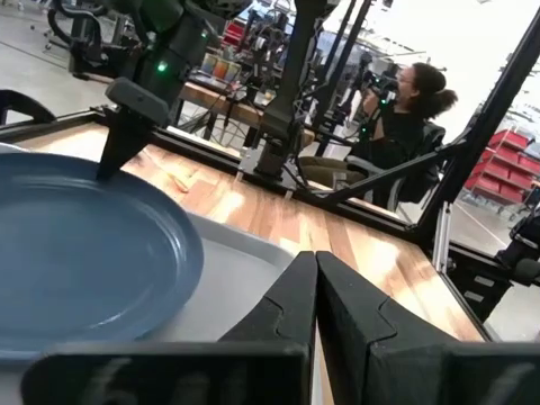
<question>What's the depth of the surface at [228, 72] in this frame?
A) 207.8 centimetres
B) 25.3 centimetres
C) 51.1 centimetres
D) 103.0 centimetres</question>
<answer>A) 207.8 centimetres</answer>
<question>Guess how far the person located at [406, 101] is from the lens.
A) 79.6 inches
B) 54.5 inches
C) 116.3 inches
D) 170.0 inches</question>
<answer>A) 79.6 inches</answer>
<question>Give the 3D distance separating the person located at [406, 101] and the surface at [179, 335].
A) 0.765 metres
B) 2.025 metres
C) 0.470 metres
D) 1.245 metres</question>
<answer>B) 2.025 metres</answer>
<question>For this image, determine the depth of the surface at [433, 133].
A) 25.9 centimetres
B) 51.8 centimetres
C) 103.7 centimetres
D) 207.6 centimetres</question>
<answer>D) 207.6 centimetres</answer>
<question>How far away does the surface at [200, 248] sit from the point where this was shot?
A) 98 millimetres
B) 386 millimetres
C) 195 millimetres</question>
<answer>B) 386 millimetres</answer>
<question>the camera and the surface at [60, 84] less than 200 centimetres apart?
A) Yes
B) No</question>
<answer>B) No</answer>
